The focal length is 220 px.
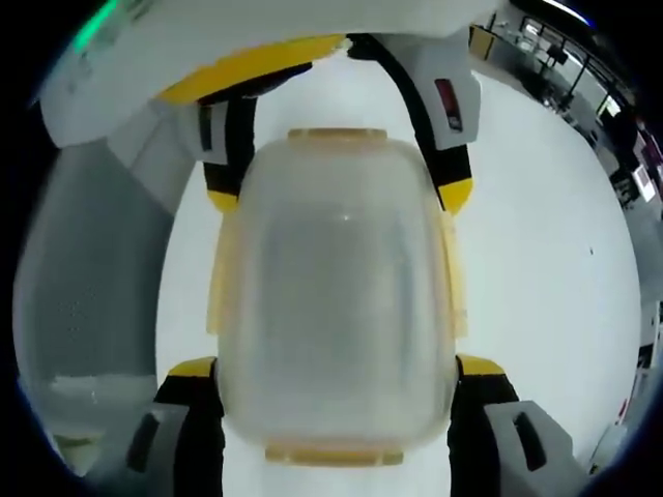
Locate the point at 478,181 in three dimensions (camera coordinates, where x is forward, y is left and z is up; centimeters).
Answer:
(19.3, -15.7, 8.0)

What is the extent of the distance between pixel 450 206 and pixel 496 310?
0.387ft

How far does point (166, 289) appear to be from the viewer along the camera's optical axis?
0.164 m

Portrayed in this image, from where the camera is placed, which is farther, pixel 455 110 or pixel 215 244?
pixel 215 244

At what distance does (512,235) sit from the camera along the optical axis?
172 mm

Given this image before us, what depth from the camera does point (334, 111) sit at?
231 mm

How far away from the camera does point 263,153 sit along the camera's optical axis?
0.412 feet

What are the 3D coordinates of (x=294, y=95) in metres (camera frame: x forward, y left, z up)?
(0.250, 0.057, 0.227)

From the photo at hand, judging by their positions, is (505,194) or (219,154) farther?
(505,194)

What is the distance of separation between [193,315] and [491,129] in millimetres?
441

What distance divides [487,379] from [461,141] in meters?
0.098

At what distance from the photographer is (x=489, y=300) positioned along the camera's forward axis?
15.2 cm

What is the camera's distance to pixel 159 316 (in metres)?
0.155

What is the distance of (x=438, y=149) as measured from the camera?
0.077 m

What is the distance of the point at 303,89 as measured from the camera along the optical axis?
256 millimetres

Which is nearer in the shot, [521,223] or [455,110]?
[455,110]

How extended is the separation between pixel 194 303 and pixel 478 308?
241 mm

